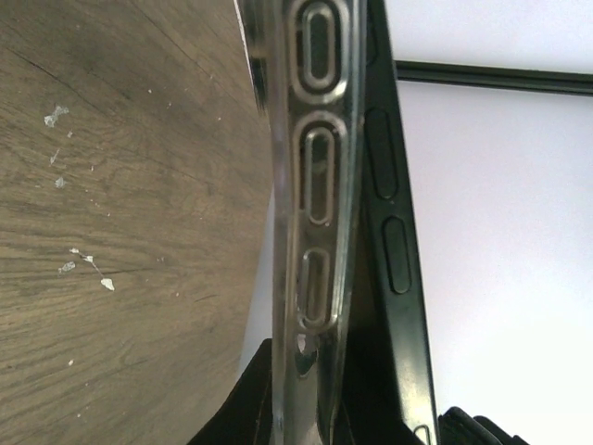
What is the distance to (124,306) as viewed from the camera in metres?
0.356

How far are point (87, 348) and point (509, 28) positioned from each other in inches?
28.09

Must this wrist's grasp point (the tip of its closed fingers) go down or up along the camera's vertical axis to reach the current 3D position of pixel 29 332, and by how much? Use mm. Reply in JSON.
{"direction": "down", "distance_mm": 42}

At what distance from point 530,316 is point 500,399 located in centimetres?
16.4

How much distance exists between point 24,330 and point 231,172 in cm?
33.6

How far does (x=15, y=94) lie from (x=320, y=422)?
266mm

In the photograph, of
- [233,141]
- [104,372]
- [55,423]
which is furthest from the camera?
[233,141]

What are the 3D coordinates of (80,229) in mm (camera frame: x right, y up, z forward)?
(-177, -3, 289)

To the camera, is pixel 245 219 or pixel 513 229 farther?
pixel 513 229

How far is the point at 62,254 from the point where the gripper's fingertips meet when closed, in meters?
0.258

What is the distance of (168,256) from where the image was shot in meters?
0.416

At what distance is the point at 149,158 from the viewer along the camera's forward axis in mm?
356

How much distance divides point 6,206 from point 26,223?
18 millimetres

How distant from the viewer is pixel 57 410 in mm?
297

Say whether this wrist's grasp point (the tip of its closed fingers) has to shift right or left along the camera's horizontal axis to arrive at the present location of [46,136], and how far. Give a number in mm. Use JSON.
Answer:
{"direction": "left", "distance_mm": 175}

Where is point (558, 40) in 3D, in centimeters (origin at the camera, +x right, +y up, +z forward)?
(41.5, 29.8, 57.8)

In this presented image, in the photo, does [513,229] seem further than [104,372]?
Yes

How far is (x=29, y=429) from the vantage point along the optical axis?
0.274m

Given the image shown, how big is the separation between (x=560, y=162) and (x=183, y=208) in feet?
2.232

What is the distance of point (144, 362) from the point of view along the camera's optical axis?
0.404 metres

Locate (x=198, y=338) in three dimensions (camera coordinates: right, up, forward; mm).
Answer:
(-149, -166, 530)

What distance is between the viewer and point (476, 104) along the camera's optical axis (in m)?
0.716

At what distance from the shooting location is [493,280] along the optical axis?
0.689m

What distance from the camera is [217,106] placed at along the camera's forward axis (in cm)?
46.7

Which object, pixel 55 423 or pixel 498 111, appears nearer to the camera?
pixel 55 423

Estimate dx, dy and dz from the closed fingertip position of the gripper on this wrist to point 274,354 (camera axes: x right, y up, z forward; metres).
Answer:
(-0.006, 0.007, -0.017)

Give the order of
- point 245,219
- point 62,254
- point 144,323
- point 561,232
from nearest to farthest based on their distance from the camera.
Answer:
1. point 62,254
2. point 144,323
3. point 245,219
4. point 561,232
